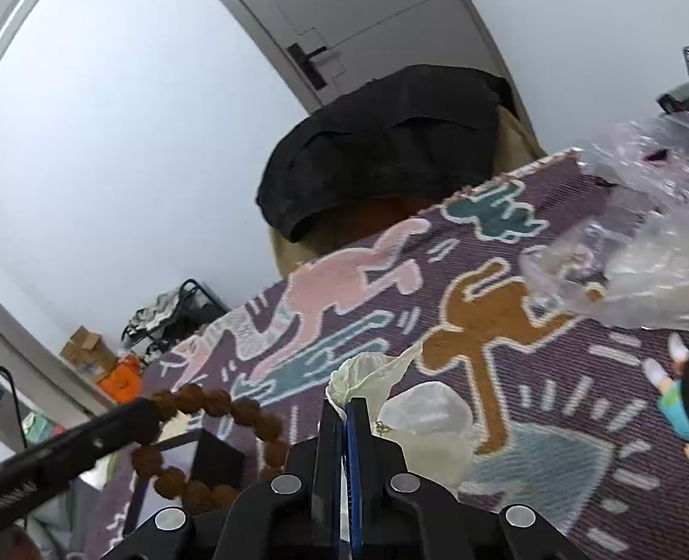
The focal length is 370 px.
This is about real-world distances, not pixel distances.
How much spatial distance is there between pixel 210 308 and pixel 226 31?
143.6 cm

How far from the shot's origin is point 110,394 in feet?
7.657

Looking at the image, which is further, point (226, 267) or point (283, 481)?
point (226, 267)

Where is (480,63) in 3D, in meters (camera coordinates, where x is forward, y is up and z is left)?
(1.370, 0.974, -0.598)

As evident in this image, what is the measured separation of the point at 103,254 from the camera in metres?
1.844

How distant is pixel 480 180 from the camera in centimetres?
52.8

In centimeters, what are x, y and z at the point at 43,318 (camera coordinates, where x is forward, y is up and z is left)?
(209.8, -22.0, 223.9)

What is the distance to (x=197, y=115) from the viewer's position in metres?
1.487

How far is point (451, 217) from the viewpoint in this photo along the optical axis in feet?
1.367

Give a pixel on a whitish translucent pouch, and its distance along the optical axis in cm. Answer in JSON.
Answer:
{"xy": [424, 432], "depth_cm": 15.1}

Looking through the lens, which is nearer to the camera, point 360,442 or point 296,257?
point 360,442

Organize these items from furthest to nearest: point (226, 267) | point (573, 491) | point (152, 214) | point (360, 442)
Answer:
point (226, 267)
point (152, 214)
point (573, 491)
point (360, 442)

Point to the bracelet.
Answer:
(212, 446)

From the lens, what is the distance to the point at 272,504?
0.068m

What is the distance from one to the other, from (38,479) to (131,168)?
188.6cm

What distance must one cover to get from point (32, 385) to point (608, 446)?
136.32 inches

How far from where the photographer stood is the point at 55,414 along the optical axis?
7.903 feet

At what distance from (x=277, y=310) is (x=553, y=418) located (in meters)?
0.379

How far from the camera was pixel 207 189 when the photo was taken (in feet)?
5.547
